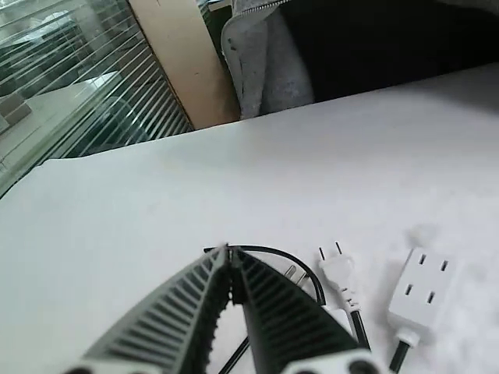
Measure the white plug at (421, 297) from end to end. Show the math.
True size ≈ 5.4 cm
Edges: (407, 342), (436, 254)
Size in pixels = √((436 − 407)² + (342 − 254)²) = 93 px
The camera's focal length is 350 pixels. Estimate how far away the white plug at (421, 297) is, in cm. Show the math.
Depth = focal length × true size ÷ size in pixels = 350 × 5.4 ÷ 93 = 20.3 cm
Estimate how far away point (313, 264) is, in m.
0.236
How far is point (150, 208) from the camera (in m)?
0.312
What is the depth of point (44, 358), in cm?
23.6
